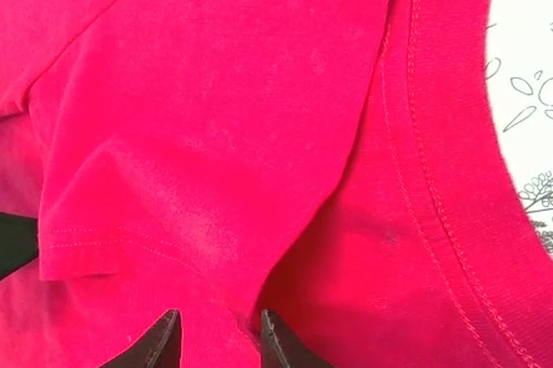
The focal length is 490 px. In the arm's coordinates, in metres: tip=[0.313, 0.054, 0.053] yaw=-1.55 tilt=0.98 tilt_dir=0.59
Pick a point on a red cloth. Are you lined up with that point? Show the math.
Red cloth: at (166, 105)
Where the gripper would land if it went straight down: (243, 314)
Error right in the picture ≈ -0.057 m
Error up in the picture ≈ 0.076 m
Picture right, in the arm's axes = (cos(yaw), sin(yaw)) = (cos(-1.55), sin(-1.55)) = (0.021, -1.000)
Picture up, in the arm's axes = (-sin(yaw), cos(yaw)) = (1.000, 0.021)
Move = error right × picture right + error up × picture up = -0.057 × (0.021, -1.000) + 0.076 × (1.000, 0.021) = (0.075, 0.059) m
Goal = tip + move = (0.313, 0.054) + (0.075, 0.059) = (0.388, 0.113) m
Length of the move = √(0.075² + 0.059²) = 0.095 m
Lined up (within 0.02 m)? 0.095 ≥ 0.02, so no
